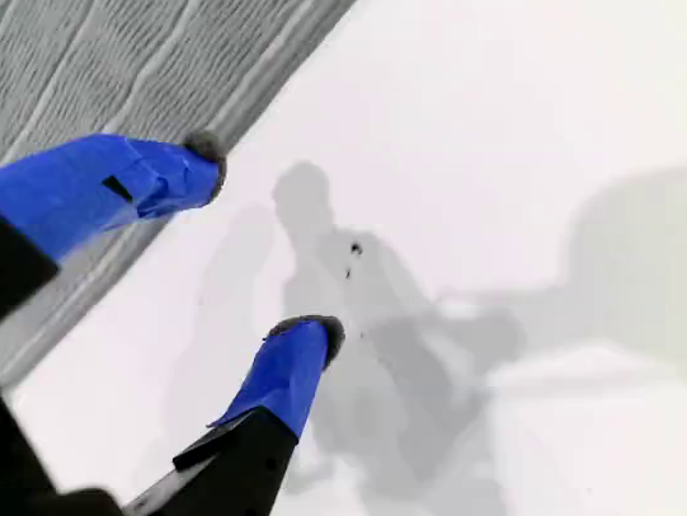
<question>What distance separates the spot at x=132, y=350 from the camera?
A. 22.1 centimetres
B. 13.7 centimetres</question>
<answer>A. 22.1 centimetres</answer>
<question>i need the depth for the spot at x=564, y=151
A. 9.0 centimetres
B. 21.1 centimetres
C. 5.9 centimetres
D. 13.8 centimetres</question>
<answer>D. 13.8 centimetres</answer>
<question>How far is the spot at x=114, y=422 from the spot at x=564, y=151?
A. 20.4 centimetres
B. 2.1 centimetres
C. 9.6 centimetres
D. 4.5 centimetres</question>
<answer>A. 20.4 centimetres</answer>
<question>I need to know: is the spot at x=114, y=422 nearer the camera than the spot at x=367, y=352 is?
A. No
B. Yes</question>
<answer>A. No</answer>
